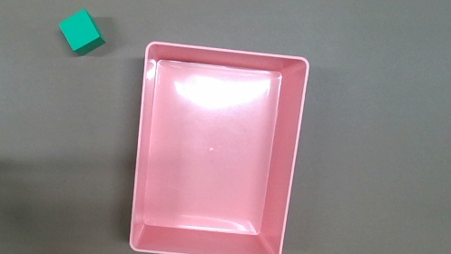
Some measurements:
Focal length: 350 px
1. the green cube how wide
54mm
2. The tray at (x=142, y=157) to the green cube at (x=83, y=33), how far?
221mm
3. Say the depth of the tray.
576mm
